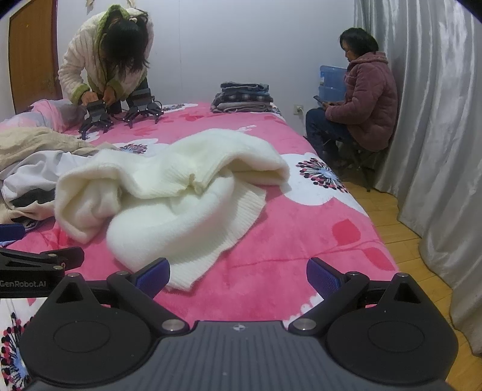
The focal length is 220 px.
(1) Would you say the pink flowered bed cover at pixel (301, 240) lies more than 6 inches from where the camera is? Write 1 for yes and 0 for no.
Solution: 1
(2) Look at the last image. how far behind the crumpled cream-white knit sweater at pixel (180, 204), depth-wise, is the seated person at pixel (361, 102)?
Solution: approx. 23.7 inches
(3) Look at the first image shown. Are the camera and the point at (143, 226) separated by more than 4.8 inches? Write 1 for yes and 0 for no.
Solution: 1
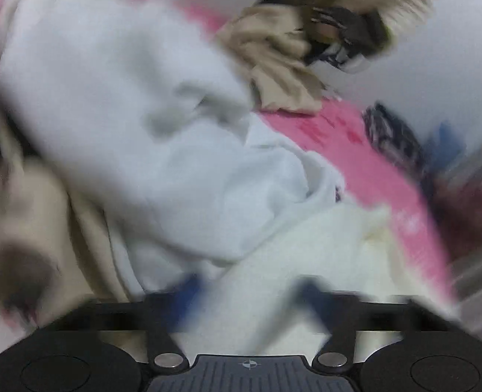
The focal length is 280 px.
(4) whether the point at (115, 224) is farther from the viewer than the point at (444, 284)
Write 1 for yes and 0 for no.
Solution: 0
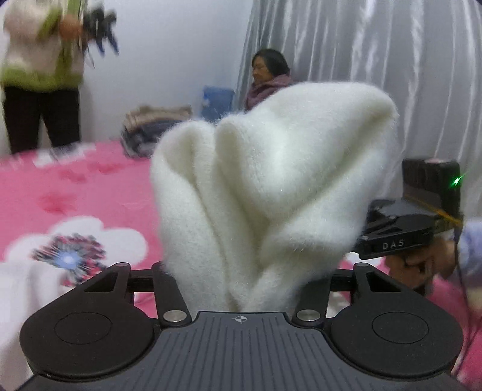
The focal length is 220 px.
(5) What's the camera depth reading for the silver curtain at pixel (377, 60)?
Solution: approx. 35.3 inches
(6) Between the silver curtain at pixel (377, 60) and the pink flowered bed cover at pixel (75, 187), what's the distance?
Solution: approx. 55.8 inches
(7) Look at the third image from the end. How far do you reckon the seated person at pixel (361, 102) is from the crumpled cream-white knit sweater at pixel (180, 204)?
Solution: approx. 39.8 inches
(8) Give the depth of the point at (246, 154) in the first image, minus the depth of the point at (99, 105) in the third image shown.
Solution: -34.9 inches
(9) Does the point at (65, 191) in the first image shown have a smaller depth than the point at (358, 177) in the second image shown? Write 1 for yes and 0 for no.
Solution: 1
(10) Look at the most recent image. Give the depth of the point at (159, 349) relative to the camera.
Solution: approx. 1.8 inches
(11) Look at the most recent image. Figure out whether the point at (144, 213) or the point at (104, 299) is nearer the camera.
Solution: the point at (104, 299)
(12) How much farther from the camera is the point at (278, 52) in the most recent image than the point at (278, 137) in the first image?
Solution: 20.4 inches
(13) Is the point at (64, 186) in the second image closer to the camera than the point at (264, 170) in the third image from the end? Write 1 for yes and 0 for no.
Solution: 1
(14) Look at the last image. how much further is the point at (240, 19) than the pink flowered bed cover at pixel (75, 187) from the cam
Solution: approx. 38.9 inches
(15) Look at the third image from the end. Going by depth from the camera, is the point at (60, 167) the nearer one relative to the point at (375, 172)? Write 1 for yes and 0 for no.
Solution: 1
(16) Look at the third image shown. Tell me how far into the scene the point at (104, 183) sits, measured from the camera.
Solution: approx. 18.6 inches
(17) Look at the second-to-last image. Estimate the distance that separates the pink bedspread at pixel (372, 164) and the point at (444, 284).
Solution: approx. 14.1 inches
